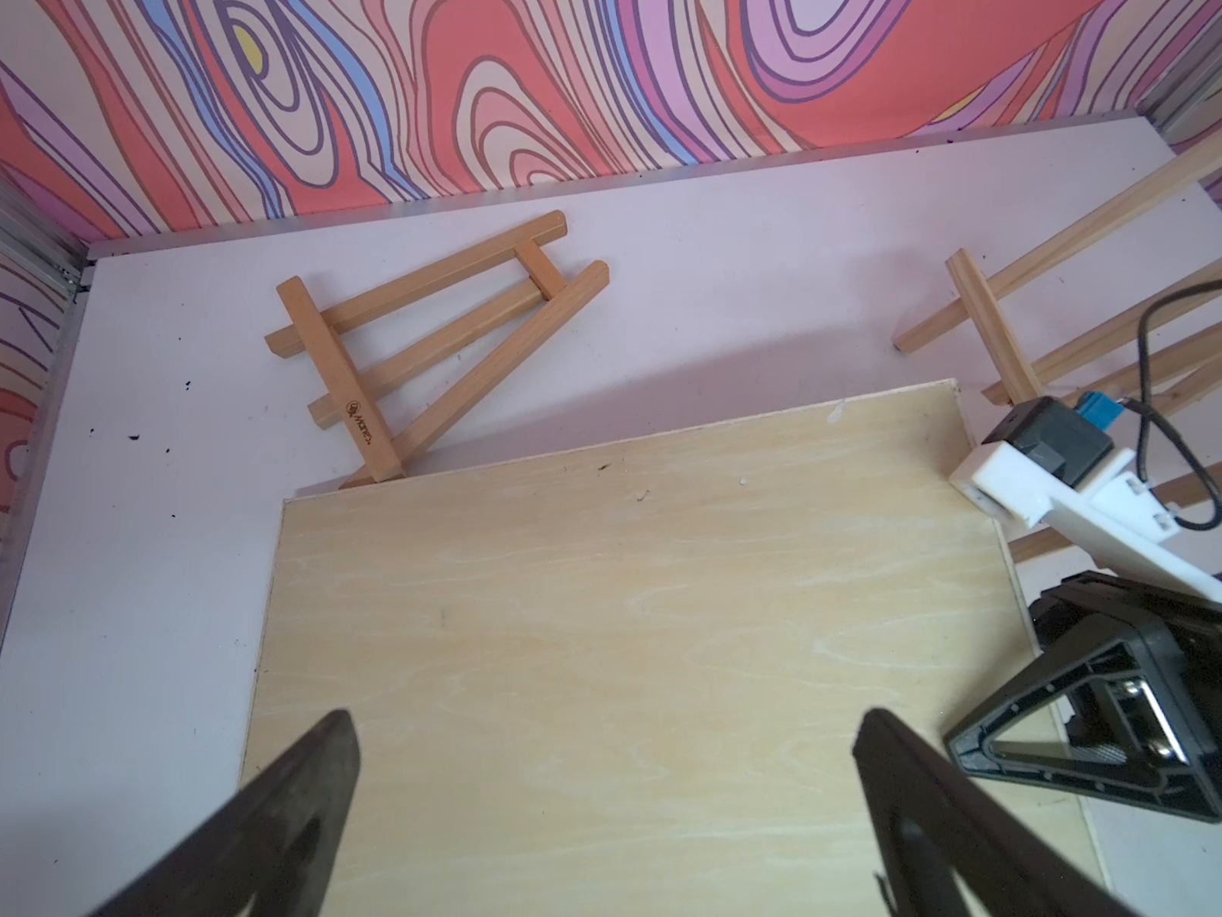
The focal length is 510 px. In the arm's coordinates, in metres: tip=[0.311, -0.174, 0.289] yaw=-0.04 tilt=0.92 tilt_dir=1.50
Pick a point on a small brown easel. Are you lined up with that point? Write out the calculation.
Small brown easel: at (425, 349)
Going straight down, the gripper lands at: (590, 723)
Error right in the image ≈ -0.142 m
Error up in the image ≈ 0.269 m
Image right, in the arm's axes = (cos(yaw), sin(yaw)) = (cos(-0.04), sin(-0.04)) = (0.999, -0.040)
Image up, in the arm's axes = (-sin(yaw), cos(yaw)) = (0.040, 0.999)
Move = error right × image right + error up × image up = -0.142 × (0.999, -0.040) + 0.269 × (0.040, 0.999) = (-0.131, 0.274) m
New position = tip + move = (0.311, -0.174) + (-0.131, 0.274) = (0.180, 0.100) m
Length of the move = √((-0.131)² + 0.274²) = 0.304 m
Lined up (within 0.02 m)? 0.304 ≥ 0.02, so no
